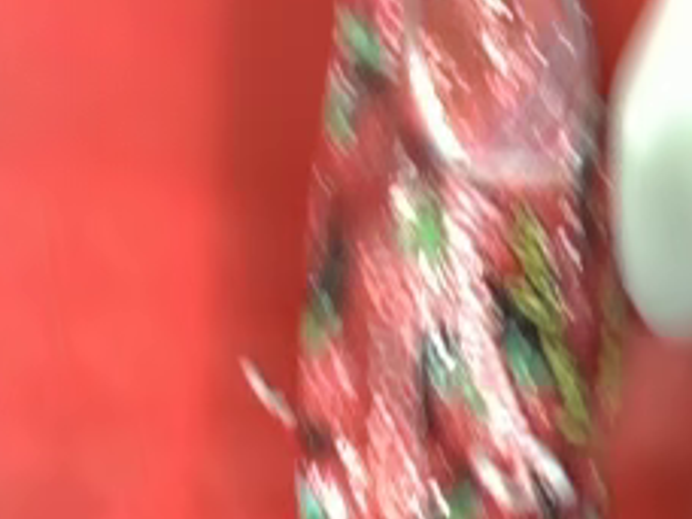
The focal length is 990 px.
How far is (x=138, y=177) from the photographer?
0.144 m

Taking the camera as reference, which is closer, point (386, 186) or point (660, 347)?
point (386, 186)

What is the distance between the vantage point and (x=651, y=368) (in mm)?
161

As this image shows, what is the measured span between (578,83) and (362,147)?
0.035m

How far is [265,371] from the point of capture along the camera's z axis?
0.491ft

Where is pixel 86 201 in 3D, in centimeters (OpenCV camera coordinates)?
(-3.6, -0.8, 14.3)

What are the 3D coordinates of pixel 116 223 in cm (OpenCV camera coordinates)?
(-3.2, -0.5, 14.4)

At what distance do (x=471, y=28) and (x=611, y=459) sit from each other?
2.93 inches

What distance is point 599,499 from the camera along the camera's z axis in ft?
0.527

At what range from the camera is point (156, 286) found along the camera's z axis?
14.6 cm

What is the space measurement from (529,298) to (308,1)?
54 millimetres

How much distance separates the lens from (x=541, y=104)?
0.144 m

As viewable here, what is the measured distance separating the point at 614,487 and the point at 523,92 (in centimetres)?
6.9

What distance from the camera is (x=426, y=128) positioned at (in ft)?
0.455

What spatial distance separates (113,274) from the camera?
145 mm

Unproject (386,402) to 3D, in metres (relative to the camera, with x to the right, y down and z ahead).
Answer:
(0.006, 0.021, 0.141)

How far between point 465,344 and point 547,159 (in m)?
0.030

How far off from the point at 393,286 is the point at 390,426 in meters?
0.020

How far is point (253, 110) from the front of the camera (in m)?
0.145
